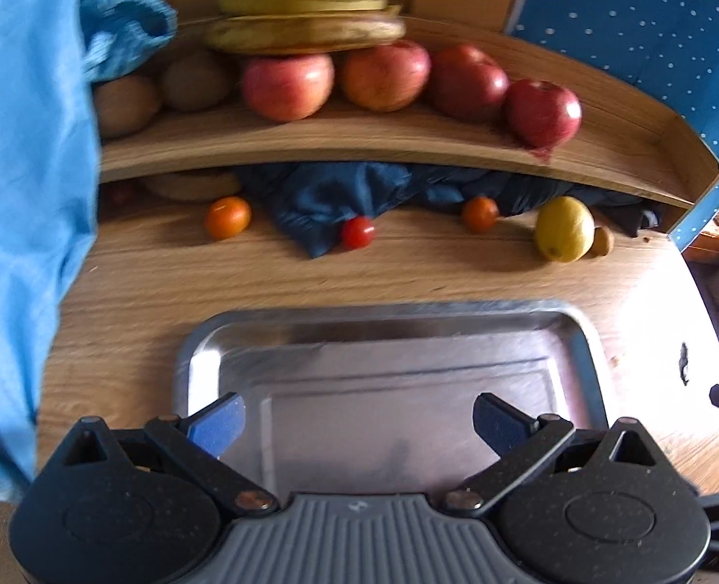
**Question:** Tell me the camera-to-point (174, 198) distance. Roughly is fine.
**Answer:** 27 cm.

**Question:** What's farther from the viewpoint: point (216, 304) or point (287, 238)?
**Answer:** Point (287, 238).

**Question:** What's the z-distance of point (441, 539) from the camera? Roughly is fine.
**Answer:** 5 cm.

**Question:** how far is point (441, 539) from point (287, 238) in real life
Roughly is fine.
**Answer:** 25 cm.

